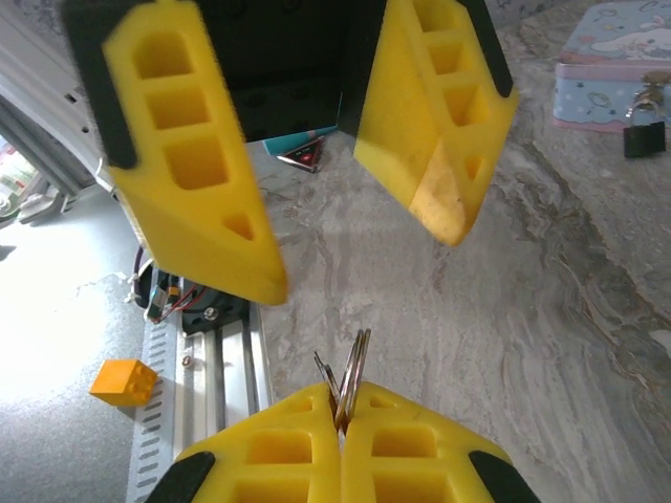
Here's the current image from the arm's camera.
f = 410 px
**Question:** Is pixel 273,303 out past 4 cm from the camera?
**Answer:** yes

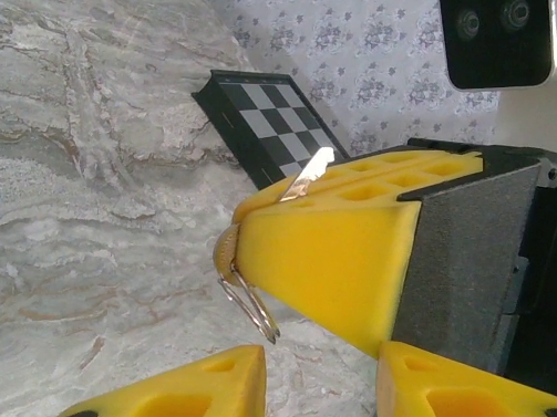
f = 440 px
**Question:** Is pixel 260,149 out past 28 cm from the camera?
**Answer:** yes

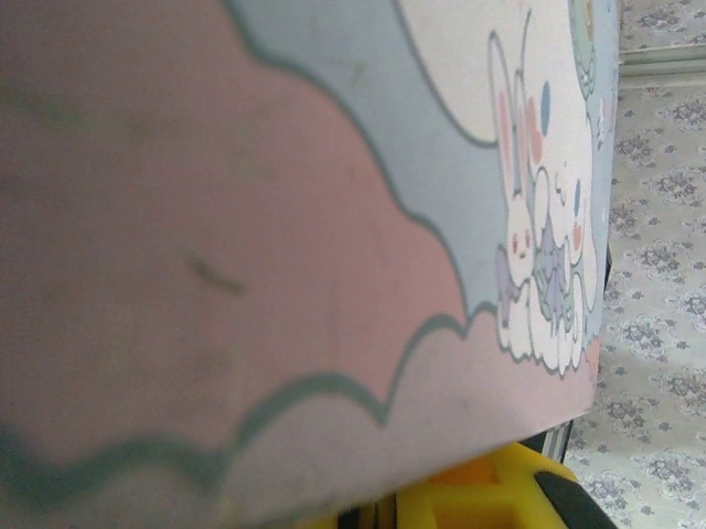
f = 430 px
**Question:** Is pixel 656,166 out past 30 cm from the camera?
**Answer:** yes

